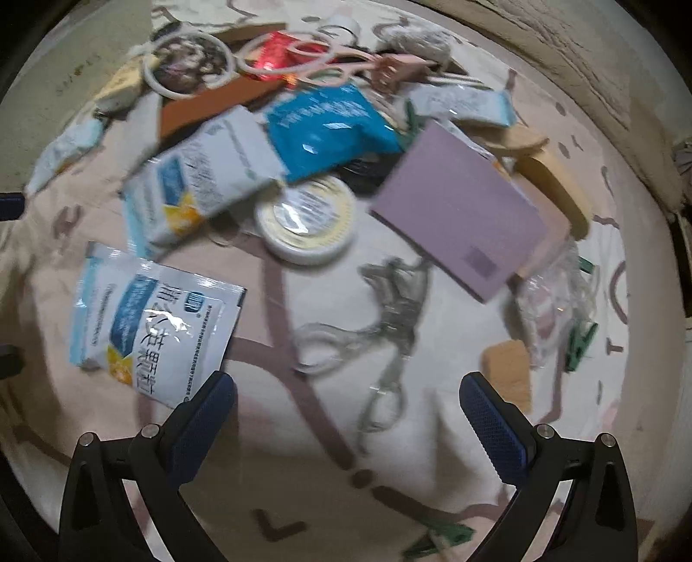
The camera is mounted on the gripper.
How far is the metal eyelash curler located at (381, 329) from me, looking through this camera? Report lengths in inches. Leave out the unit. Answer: 4.7
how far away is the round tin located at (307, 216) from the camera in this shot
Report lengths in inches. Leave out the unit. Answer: 4.6
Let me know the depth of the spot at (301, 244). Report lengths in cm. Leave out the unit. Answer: 11.4
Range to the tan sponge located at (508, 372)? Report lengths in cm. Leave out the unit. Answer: 13.1
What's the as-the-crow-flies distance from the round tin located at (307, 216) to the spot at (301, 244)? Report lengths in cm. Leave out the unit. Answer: 1.3
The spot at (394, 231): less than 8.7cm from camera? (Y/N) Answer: N.
